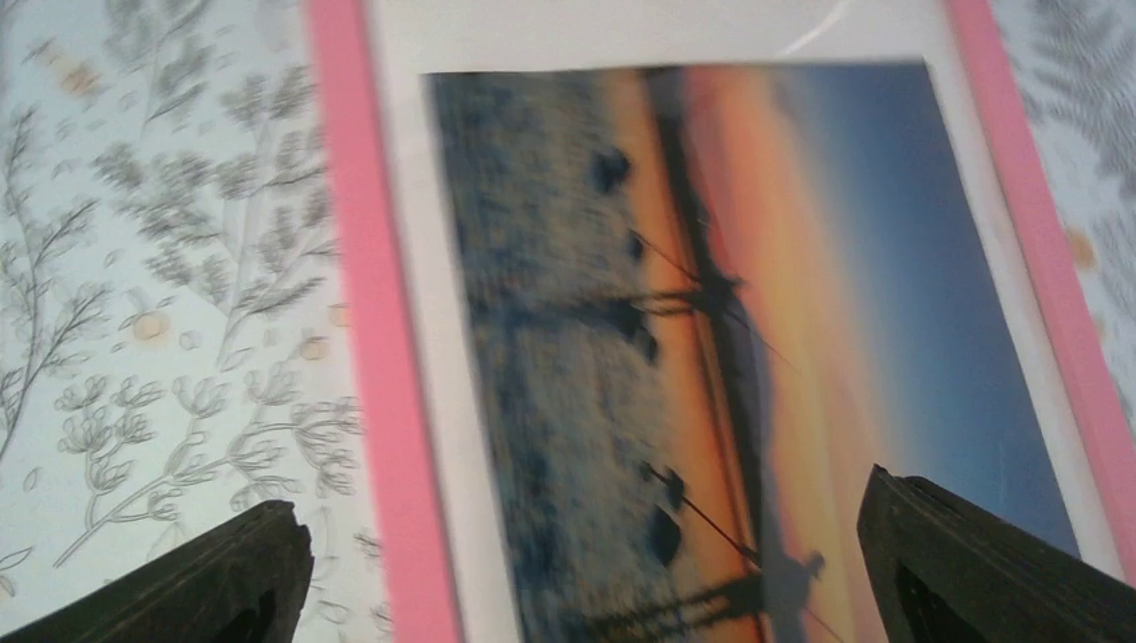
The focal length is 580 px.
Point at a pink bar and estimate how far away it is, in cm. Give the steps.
Position in the image: (419, 582)
Edges: (351, 326), (410, 317)
Size in pixels = √((410 − 351)² + (326 − 317)²) = 60 px
Actual size ≈ 2.2 cm
Distance from the camera = focal length × actual size / size in pixels = 580 × 2.2 / 60 = 21.3 cm
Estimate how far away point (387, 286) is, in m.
0.220
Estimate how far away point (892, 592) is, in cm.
9.1
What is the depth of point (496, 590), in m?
0.211
